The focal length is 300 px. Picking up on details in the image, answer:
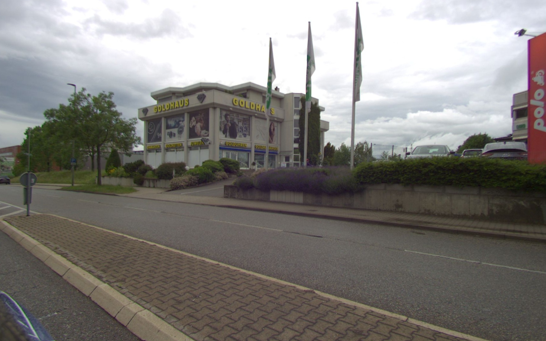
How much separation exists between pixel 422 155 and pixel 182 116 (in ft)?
106

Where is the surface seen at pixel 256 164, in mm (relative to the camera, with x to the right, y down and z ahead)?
(-1922, -672, 35647)

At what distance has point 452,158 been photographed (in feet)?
34.6

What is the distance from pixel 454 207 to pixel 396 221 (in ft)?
7.80

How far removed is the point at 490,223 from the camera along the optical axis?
9.02m

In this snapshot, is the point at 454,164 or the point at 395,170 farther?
the point at 395,170

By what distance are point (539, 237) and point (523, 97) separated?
28175mm

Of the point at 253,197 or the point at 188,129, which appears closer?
the point at 253,197

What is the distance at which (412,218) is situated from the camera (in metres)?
10.0

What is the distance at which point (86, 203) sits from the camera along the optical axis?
15408 millimetres

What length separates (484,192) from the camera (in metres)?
9.86

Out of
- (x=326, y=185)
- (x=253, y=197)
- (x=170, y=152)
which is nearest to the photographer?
(x=326, y=185)

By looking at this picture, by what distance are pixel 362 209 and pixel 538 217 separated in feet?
16.9

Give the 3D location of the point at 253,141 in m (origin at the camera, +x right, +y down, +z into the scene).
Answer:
(-2.56, -3.72, 39.69)

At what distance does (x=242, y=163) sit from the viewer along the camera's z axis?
39.2 metres

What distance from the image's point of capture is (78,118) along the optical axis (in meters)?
25.0

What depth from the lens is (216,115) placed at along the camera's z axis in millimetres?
34772

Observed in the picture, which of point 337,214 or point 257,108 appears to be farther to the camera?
point 257,108

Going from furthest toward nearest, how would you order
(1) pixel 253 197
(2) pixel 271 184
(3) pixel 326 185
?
1. (1) pixel 253 197
2. (2) pixel 271 184
3. (3) pixel 326 185

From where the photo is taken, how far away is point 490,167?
9.66 metres

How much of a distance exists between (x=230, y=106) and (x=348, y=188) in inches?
1029

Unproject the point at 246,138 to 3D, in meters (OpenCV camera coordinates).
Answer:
(-3.46, -4.00, 39.02)

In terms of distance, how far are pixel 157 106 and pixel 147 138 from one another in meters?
5.75
